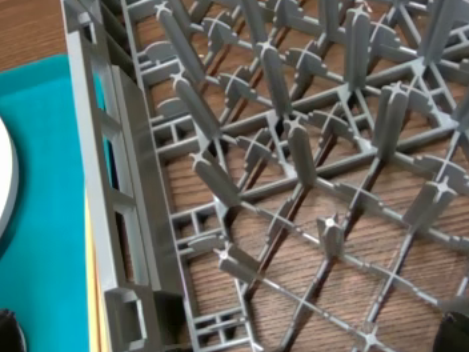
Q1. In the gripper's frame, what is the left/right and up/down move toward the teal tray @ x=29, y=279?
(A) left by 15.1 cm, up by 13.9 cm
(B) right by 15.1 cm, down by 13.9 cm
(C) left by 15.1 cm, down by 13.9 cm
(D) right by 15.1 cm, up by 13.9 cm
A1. C

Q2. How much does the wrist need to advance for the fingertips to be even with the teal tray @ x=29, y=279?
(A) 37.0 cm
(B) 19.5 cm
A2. B

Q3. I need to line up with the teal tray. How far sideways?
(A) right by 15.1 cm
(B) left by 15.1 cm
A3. B

